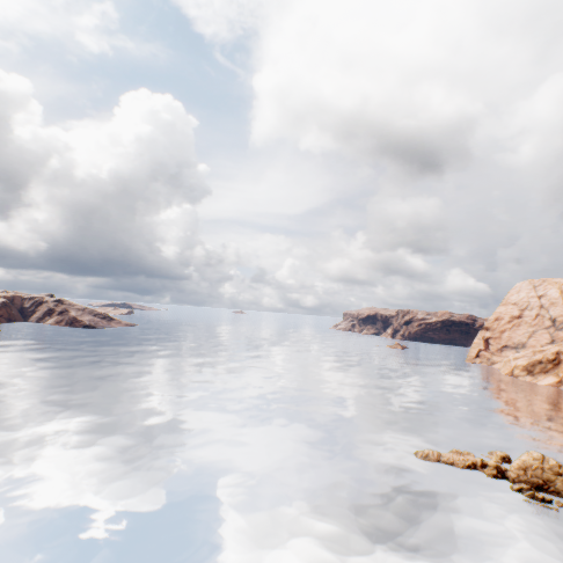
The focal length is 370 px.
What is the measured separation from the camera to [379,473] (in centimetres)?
3135

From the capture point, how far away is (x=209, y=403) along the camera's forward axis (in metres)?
48.3

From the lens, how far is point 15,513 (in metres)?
22.3

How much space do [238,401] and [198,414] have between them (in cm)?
778

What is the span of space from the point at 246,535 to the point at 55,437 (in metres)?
22.2

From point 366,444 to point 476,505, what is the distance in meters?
12.2

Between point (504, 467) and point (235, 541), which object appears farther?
point (504, 467)

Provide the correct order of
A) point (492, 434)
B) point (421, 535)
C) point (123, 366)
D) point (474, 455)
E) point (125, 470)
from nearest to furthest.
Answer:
point (421, 535), point (125, 470), point (474, 455), point (492, 434), point (123, 366)

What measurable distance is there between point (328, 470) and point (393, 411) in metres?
22.9

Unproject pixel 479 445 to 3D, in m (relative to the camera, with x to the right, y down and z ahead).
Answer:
(21.41, 17.92, 40.01)

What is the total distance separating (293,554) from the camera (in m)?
20.4

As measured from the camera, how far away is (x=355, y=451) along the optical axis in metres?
35.8

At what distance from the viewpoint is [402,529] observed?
23462 millimetres

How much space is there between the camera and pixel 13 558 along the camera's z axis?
18651mm

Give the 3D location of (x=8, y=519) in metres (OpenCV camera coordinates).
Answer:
(-15.85, 13.94, 21.70)

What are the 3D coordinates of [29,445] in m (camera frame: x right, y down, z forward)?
(-21.54, 14.16, 31.90)

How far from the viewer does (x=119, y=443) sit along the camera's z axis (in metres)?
33.7

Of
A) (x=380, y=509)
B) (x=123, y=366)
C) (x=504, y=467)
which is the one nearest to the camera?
(x=380, y=509)

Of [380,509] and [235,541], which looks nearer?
[235,541]

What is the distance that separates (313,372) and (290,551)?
5616cm

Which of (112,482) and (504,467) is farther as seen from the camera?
(504,467)

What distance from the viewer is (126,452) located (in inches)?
1256

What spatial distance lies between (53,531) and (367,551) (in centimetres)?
1774
